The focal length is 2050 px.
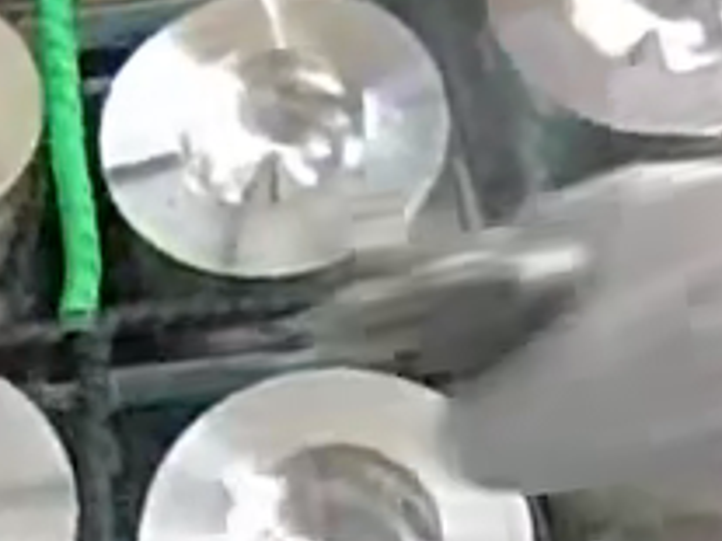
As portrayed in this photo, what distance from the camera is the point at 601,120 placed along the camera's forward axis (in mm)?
685

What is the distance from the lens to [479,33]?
2.259 ft

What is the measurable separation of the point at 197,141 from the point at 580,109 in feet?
0.419

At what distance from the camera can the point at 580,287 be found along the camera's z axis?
0.414 metres

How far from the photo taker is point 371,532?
1.975ft

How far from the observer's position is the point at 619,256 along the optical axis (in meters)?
0.407

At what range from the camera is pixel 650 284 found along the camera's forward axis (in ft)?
1.324

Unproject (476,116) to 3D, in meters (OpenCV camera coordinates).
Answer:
(0.038, -0.051, 0.685)

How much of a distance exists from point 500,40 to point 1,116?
168 millimetres

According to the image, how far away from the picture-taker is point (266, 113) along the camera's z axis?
66.7 cm

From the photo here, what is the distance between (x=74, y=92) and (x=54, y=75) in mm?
11

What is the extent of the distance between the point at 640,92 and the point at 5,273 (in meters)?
0.220

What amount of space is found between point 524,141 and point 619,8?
55 millimetres

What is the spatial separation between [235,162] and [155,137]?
0.027 metres

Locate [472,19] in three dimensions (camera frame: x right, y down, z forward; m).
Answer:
(0.037, -0.083, 0.688)

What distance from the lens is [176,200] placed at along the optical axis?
2.173ft

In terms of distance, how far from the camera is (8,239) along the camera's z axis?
685 mm

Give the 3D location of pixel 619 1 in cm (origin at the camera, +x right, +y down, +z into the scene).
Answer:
(8.5, -8.9, 69.3)
